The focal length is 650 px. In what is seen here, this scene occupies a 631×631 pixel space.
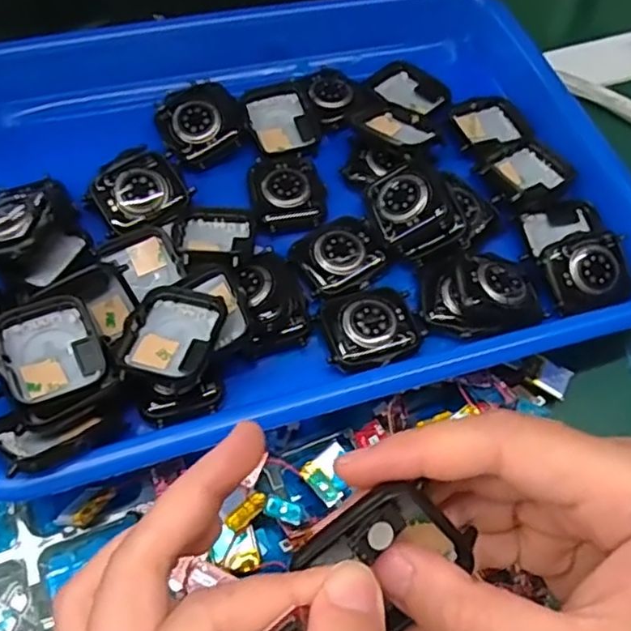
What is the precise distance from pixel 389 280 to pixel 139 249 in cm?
12.0

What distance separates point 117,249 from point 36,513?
4.69 inches

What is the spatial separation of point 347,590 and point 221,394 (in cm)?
13.5

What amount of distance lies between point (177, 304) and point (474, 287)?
0.13 m

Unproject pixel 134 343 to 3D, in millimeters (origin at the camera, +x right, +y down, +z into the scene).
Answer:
(-73, 12, 263)

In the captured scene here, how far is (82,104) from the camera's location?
0.37 m

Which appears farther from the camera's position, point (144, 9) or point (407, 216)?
point (144, 9)

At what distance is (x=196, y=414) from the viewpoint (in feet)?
0.87

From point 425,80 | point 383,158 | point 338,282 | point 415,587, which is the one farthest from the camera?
point 425,80

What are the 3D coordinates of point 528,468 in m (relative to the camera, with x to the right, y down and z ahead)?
(0.051, 0.037, 0.156)

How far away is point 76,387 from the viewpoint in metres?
0.25

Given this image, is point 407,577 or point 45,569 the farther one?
point 45,569

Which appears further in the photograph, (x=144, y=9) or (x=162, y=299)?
(x=144, y=9)

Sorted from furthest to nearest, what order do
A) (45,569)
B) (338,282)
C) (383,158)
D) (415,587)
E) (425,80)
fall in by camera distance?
(425,80) > (383,158) > (338,282) > (45,569) > (415,587)

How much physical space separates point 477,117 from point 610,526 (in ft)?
0.89

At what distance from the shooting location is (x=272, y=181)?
324mm

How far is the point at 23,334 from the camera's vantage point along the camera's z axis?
259 millimetres

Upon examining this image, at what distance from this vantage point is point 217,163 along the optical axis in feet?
1.09

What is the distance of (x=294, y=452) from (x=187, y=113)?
18.2 centimetres

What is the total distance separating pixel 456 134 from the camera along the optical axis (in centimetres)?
35.1

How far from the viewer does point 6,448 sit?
239 mm

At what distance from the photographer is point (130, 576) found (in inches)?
6.43

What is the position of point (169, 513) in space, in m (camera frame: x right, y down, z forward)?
(-0.038, 0.052, 0.169)
